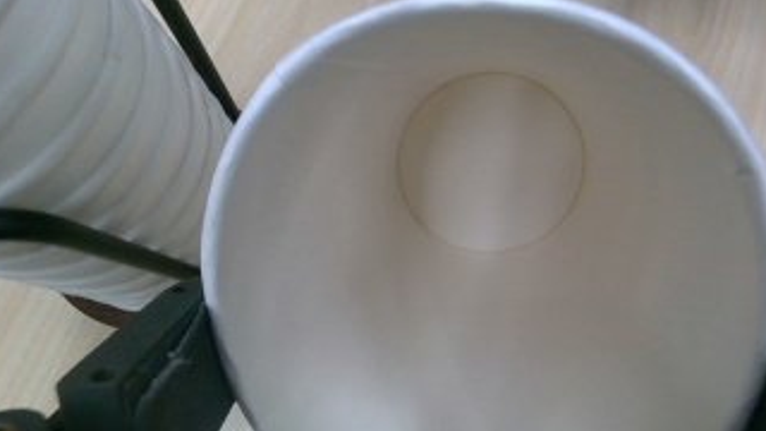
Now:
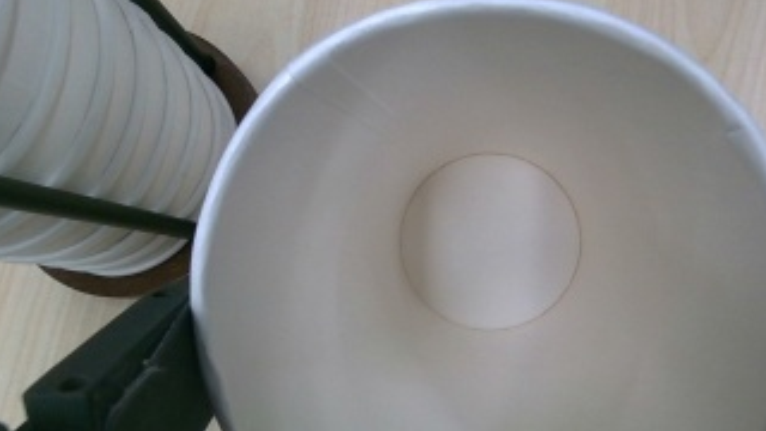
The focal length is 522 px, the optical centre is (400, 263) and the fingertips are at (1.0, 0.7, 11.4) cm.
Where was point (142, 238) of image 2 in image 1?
[154, 278]
